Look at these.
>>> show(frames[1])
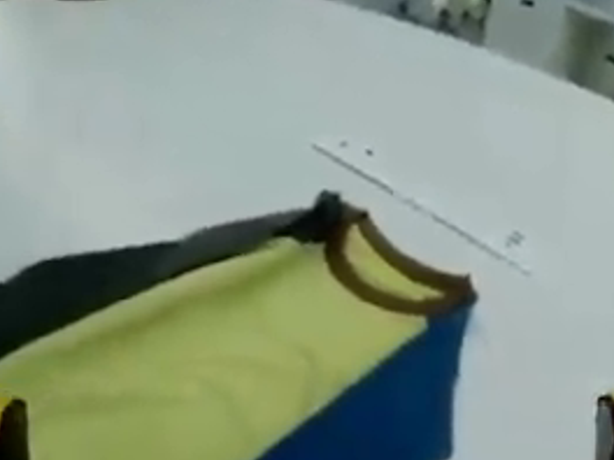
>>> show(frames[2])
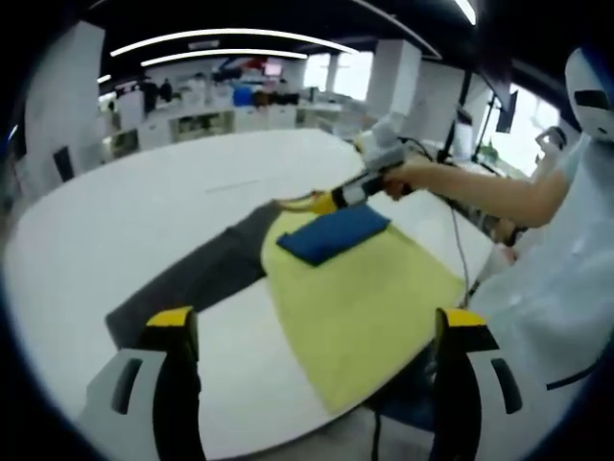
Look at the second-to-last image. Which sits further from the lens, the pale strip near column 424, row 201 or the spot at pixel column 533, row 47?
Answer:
The spot at pixel column 533, row 47
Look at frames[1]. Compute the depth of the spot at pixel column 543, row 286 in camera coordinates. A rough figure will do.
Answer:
~403 mm
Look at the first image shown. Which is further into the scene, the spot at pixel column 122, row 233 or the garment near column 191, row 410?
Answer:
The spot at pixel column 122, row 233
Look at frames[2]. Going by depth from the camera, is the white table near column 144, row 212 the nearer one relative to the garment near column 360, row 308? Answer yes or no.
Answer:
No
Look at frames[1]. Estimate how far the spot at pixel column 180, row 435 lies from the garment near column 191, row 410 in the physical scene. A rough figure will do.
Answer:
~20 mm
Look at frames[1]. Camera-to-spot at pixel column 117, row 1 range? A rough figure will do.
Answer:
~1219 mm
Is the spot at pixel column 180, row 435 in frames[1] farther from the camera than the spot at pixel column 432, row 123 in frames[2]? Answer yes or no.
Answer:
No
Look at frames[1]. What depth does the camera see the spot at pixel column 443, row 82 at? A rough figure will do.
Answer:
~790 mm
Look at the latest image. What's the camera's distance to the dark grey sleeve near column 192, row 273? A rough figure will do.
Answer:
~299 mm
